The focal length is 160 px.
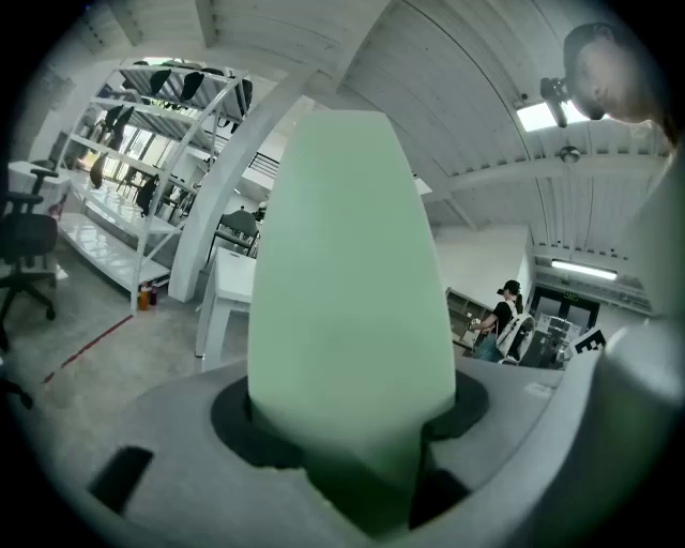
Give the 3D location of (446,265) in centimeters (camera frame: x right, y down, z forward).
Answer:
(202.7, -9.6, 296.6)

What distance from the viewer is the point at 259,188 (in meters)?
5.964

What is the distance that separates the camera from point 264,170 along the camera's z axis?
5699 millimetres

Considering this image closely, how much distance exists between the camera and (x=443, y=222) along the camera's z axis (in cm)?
329.4

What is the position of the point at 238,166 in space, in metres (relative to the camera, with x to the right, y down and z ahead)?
(-0.974, -0.940, 1.143)

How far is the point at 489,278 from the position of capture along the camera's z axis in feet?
7.069

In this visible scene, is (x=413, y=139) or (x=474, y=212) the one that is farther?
(x=474, y=212)

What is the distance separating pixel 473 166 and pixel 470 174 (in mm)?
125

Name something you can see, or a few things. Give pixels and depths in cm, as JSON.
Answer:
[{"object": "panel", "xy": [347, 299], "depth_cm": 6.8}]

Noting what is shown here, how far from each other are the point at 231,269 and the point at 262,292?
2.130 feet

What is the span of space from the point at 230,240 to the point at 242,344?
3.528 feet

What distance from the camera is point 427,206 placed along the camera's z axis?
3.072m

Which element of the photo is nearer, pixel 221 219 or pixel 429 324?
pixel 429 324

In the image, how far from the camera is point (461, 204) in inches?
90.63

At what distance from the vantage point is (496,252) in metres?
2.175

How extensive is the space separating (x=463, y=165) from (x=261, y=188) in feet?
23.028

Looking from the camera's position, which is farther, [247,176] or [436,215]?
[247,176]

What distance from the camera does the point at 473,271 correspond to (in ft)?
8.011
